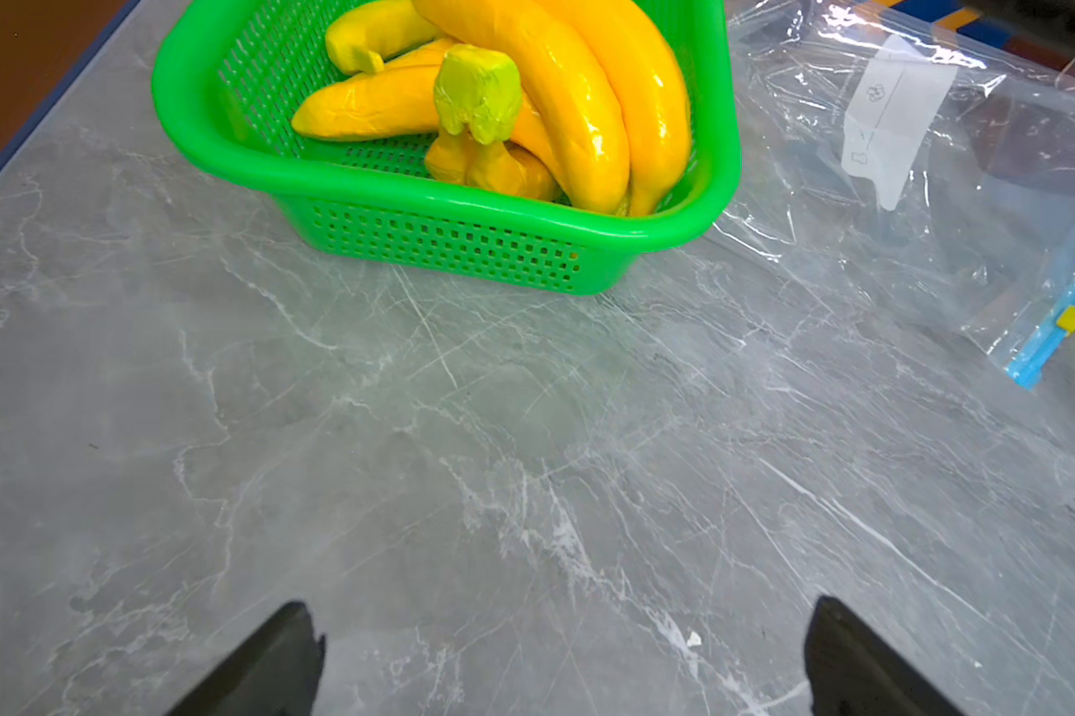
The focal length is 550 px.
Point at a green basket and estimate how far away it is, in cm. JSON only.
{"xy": [443, 241], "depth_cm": 27.2}
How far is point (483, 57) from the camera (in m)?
0.219
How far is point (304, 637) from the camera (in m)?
0.090
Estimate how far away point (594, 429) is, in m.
0.284
